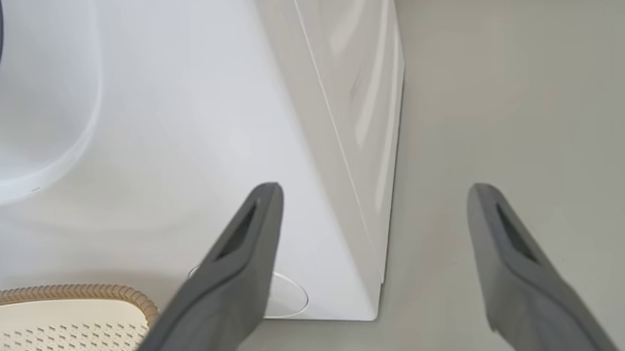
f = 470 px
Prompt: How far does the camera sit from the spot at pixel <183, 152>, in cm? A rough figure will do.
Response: 30 centimeters.

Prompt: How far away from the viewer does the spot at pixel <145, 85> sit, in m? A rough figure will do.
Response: 0.26 meters.

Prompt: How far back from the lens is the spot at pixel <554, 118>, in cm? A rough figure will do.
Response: 56 centimeters.

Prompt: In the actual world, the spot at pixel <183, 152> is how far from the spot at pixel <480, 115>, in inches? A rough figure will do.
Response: 17 inches.

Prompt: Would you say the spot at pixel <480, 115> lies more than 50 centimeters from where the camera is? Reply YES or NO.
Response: YES.

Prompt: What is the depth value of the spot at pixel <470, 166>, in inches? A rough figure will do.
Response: 22 inches.

